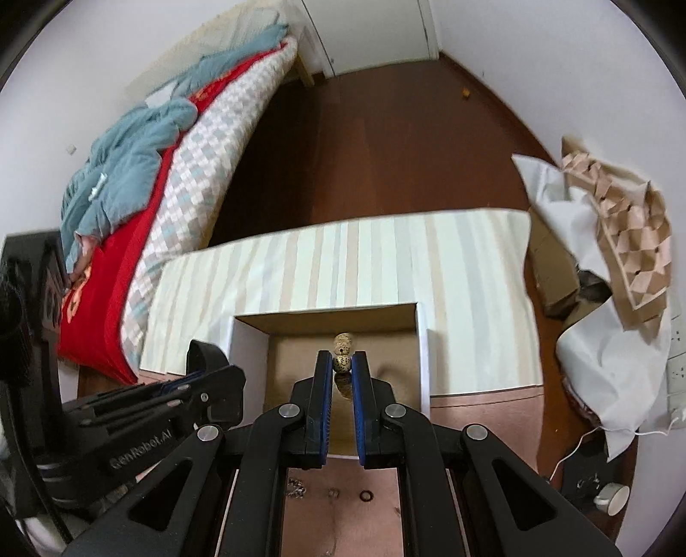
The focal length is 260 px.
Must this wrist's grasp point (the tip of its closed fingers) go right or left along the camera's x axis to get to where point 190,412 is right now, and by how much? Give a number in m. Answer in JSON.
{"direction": "left", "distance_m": 0.073}

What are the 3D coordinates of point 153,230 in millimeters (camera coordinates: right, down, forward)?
(-407, -133, 460)

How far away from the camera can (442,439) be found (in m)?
0.065

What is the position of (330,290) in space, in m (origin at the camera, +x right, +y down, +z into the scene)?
(-0.011, -0.001, 0.305)

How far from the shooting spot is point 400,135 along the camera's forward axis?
103.9cm

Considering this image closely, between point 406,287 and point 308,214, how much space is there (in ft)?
2.573

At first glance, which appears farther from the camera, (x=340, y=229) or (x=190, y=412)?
(x=340, y=229)

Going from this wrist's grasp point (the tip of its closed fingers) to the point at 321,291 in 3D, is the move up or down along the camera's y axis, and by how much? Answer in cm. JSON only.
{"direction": "up", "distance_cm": 3.6}

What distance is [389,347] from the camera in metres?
0.256

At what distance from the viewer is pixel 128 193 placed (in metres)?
0.471

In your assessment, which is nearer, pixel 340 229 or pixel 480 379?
pixel 480 379

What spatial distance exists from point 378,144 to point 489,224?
96.0 centimetres

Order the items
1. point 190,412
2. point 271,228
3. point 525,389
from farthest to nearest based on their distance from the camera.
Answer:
1. point 271,228
2. point 525,389
3. point 190,412

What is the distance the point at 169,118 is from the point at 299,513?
99.6 centimetres

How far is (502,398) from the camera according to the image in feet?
0.669

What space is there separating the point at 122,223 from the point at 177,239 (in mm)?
254

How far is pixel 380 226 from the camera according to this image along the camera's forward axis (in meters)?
0.319

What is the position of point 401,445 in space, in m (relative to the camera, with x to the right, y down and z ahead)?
(0.017, 0.043, 0.064)

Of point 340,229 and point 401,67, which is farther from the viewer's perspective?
point 401,67

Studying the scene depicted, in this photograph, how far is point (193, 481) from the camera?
0.042 metres

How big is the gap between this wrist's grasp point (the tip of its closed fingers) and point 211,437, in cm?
7.9

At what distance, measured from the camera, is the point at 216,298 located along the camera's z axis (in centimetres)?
35.2

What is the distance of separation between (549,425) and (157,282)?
0.971 meters

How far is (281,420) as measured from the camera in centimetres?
7.3

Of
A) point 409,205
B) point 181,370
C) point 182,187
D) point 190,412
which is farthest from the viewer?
point 409,205

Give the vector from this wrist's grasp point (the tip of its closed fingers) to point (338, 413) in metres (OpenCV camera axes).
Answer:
(-0.004, 0.086, 0.117)

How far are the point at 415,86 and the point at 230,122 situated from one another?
1.224m
